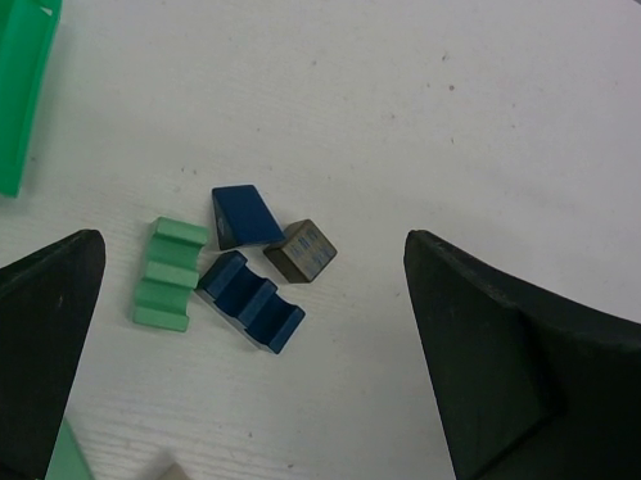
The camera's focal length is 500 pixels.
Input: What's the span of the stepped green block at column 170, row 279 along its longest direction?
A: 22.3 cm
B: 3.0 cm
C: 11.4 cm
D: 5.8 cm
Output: D
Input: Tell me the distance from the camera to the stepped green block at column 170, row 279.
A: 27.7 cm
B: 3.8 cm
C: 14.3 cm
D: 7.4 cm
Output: A
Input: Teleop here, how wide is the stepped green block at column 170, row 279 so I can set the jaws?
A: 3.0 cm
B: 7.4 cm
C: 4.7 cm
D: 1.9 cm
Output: A
